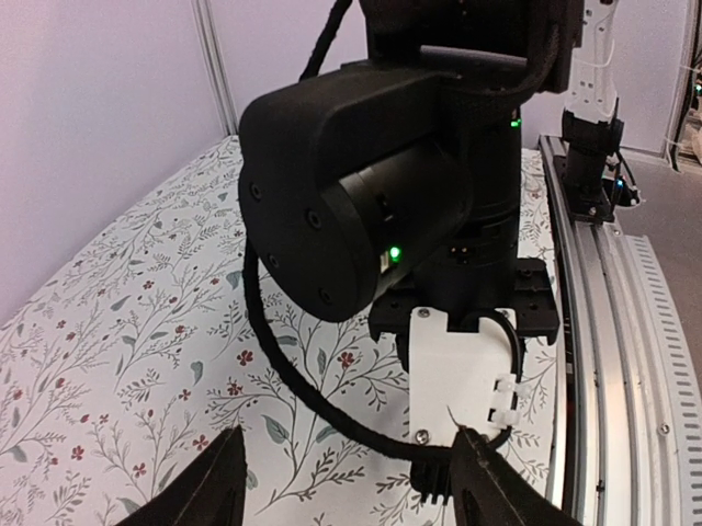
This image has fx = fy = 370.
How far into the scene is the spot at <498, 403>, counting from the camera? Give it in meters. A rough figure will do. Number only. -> 0.14
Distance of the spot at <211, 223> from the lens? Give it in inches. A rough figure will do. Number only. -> 21
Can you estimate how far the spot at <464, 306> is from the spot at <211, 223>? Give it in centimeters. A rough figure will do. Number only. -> 45
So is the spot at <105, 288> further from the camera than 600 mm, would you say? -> No
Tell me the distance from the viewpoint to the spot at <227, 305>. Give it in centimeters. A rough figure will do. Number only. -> 40
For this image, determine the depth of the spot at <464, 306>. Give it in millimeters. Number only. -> 174
